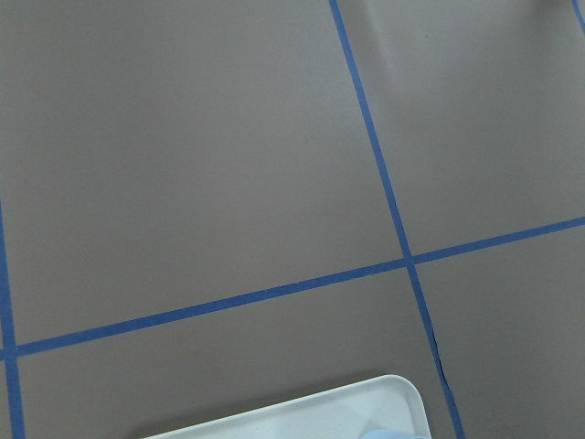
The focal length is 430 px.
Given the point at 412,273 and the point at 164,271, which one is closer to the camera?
the point at 164,271

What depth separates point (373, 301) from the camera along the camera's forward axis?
0.46m

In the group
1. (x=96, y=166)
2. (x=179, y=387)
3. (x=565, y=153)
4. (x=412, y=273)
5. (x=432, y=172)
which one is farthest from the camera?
(x=565, y=153)

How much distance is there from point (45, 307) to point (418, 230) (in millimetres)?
392

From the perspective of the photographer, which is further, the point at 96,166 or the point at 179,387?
the point at 96,166

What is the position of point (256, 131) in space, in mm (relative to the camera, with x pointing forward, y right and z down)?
(478, -41, -102)

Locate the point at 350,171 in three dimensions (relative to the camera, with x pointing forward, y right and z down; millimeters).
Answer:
(491, 67, -58)

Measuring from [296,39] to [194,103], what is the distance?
154 millimetres

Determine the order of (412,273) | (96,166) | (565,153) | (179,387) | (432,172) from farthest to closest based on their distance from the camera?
(565,153) > (432,172) > (412,273) > (96,166) > (179,387)

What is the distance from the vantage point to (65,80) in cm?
44.5

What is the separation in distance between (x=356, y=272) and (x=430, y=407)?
160mm

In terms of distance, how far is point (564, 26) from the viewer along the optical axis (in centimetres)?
62.8

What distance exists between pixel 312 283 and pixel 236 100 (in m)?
0.22

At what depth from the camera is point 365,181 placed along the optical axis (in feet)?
1.61

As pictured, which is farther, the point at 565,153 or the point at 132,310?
the point at 565,153

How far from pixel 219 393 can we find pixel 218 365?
26 millimetres

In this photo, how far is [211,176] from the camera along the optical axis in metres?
0.45

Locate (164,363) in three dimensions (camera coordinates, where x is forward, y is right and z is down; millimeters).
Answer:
(400, -120, 133)

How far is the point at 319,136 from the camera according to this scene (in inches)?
19.45

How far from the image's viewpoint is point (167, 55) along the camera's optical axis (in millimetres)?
478

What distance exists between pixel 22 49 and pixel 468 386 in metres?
0.59

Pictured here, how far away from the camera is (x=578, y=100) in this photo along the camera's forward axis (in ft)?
1.96

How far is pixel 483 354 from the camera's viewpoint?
0.47 m
